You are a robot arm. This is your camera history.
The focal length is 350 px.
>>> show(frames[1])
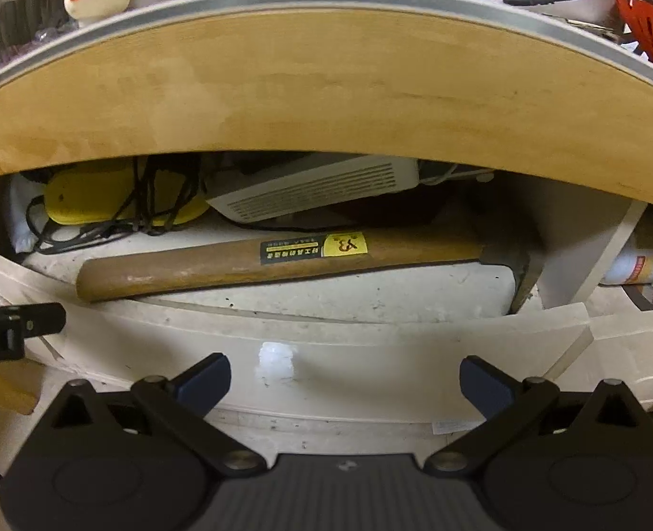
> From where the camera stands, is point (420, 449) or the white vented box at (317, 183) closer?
The white vented box at (317, 183)
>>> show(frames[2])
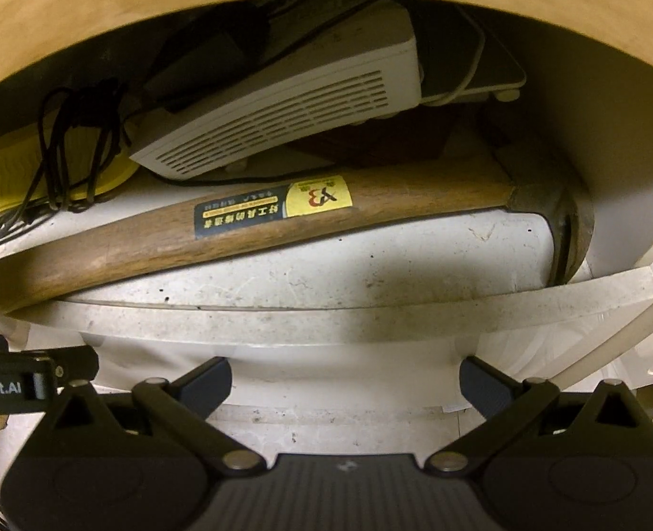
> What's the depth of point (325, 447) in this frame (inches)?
11.0 inches
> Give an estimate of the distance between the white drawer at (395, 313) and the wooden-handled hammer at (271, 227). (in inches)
2.3 inches
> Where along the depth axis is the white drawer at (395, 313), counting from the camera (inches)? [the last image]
5.1 inches
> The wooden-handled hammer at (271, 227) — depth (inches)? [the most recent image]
5.5 inches
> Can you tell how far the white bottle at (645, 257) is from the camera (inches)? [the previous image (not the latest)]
7.1 inches
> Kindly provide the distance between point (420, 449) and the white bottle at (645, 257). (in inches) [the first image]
11.0 inches
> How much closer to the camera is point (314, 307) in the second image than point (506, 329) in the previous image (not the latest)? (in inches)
1.5 inches
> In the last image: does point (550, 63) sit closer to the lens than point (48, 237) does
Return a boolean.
True
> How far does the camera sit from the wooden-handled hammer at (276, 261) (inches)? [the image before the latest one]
8.3 inches
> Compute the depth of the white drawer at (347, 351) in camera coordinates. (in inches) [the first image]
8.0 inches
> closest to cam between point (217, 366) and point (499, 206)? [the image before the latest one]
Point (217, 366)
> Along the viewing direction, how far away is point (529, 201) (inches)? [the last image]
6.1 inches
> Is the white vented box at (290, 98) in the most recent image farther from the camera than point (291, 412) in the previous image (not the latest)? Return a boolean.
False
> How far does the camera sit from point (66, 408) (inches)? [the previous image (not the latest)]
2.6 inches
